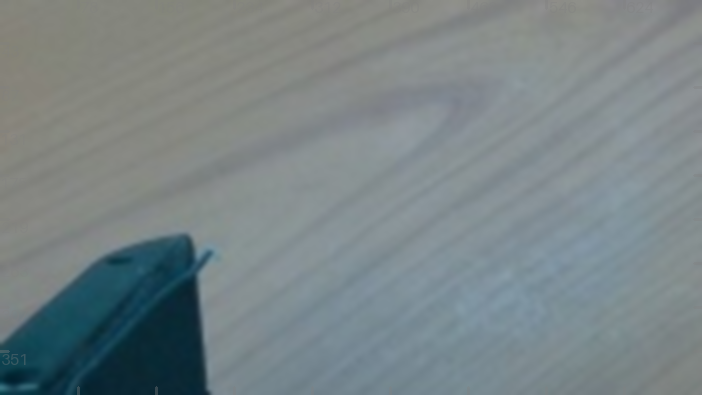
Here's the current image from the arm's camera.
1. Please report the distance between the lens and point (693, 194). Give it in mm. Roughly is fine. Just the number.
161
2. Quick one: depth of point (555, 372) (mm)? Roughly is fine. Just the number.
143
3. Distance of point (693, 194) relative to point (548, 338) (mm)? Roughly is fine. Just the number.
49
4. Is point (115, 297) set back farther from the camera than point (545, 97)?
no
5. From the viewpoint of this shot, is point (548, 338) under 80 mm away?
no
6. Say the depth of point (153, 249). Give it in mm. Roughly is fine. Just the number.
97
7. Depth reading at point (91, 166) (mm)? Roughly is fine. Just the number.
188
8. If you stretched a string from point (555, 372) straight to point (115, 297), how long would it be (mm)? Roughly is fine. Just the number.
92
